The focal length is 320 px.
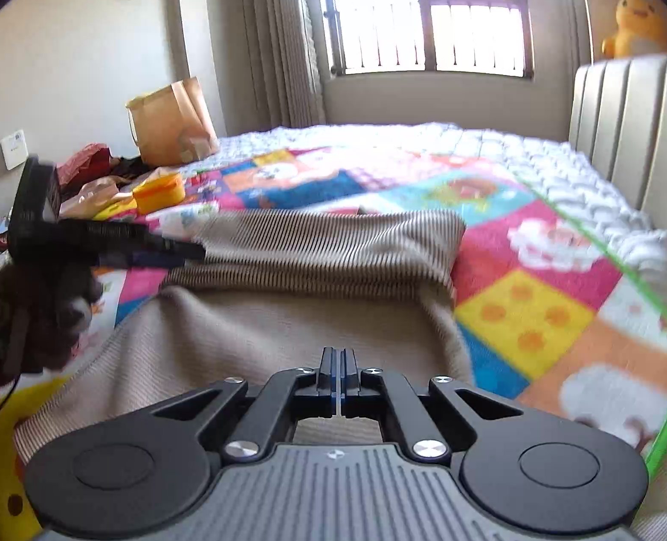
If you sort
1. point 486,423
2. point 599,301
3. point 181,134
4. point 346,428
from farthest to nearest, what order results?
point 181,134 → point 599,301 → point 346,428 → point 486,423

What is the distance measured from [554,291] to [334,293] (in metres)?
0.202

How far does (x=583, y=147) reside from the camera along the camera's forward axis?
708mm

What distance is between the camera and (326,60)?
191.3cm

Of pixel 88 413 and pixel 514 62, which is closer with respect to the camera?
pixel 88 413

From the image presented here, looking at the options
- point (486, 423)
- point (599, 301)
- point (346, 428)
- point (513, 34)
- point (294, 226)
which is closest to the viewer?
point (486, 423)

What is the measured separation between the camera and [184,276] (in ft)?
0.966

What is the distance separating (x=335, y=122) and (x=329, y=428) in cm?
232.0

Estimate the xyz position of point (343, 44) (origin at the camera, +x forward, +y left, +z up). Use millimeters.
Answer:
(1885, -67, 1638)

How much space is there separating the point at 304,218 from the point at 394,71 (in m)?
1.962

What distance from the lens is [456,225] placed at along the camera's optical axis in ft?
0.967

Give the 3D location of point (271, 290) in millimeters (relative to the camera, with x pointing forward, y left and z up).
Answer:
(285, 57, -18)

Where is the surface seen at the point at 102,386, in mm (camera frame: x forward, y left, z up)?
(181, 174, -85)

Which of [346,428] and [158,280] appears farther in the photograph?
[158,280]

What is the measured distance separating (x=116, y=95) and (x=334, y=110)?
1485 mm

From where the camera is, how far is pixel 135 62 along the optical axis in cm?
124.9

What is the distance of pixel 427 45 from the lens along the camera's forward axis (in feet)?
5.391

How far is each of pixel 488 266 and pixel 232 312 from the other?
244mm

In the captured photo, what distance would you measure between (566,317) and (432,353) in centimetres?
12.8

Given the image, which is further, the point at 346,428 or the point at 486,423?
the point at 346,428

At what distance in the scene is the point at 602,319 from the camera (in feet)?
0.638

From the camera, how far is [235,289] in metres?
0.293

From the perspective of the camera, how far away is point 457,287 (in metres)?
0.271
